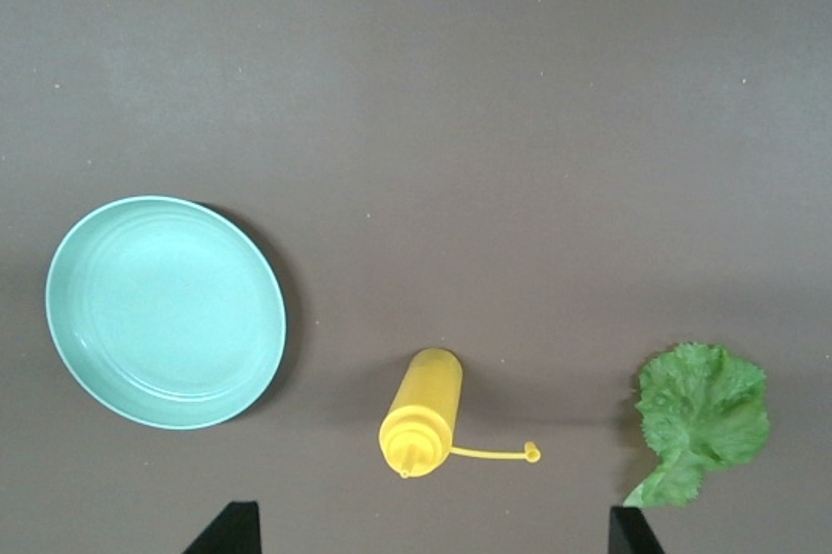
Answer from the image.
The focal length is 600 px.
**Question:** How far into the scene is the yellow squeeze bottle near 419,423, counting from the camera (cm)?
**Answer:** 37.2

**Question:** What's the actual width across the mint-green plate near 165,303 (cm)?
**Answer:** 19.4

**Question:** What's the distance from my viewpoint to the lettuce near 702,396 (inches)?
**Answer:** 20.2

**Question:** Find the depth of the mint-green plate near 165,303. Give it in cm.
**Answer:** 50.2

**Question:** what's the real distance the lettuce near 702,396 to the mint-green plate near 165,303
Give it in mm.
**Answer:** 466

